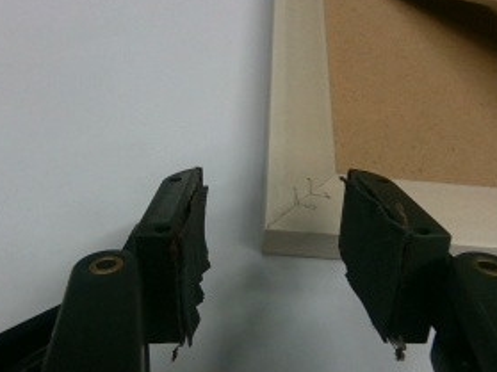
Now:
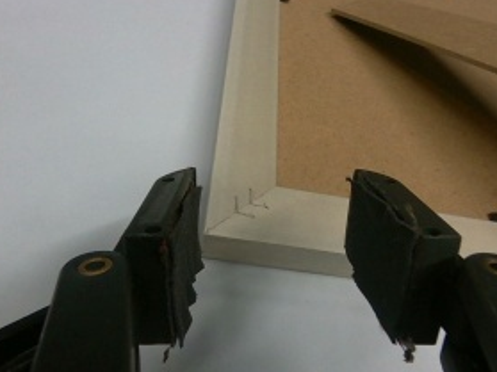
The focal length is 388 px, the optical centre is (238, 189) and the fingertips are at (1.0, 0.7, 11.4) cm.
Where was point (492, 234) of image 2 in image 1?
out of view
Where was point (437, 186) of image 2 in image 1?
out of view
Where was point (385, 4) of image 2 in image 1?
out of view
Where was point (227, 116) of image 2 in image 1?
[279, 106]
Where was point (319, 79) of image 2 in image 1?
[372, 55]
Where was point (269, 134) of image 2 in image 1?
[325, 121]
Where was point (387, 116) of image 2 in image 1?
[451, 88]
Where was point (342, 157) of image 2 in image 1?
[405, 137]
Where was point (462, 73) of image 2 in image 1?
out of view
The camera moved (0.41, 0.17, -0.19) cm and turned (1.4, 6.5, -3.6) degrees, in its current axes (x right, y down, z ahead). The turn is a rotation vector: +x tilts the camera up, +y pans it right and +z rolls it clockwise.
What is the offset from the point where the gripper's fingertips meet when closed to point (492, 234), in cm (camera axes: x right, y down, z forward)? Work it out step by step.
Match in image 1: out of view, so can't triangulate
Depth by eye ≈ 14.0 cm
Right of the camera = (x - centre x) · depth / focal length = (492 - 238) · 14.0 / 388 = 9.2 cm
Down from the camera = (y - centre y) · depth / focal length = (234 - 189) · 14.0 / 388 = 1.6 cm
Offset = (right, down, depth) - fingertips = (9.2, 1.6, 14.0) - (1.0, 0.7, 11.4) = (8.2, 0.9, 2.6) cm
Between the fingers? no
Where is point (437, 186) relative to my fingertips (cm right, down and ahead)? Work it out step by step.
Match in image 1: out of view, so can't triangulate
Depth by eye ≈ 16.0 cm
Right of the camera = (x - centre x) · depth / focal length = (437 - 238) · 16.0 / 388 = 8.2 cm
Down from the camera = (y - centre y) · depth / focal length = (186 - 189) · 16.0 / 388 = -0.1 cm
Offset = (right, down, depth) - fingertips = (8.2, -0.1, 16.0) - (1.0, 0.7, 11.4) = (7.2, -0.8, 4.6) cm
Between the fingers? no
